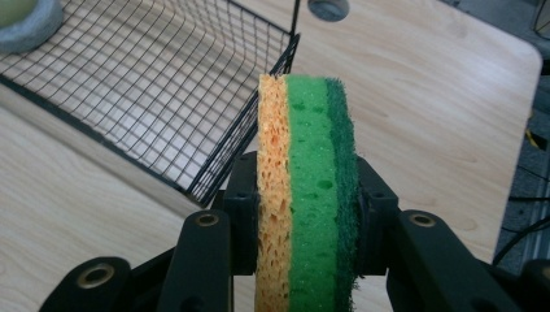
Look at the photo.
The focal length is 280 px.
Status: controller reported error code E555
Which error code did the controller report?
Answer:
The controller reported error code E555.
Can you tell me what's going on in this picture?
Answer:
A black gripper is holding a layered orange and green sponge above a light wood table with a black wire basket on it.
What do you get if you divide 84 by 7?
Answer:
12
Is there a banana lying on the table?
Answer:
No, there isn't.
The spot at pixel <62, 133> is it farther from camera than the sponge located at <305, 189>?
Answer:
Yes.
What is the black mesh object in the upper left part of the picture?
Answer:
A wire basket
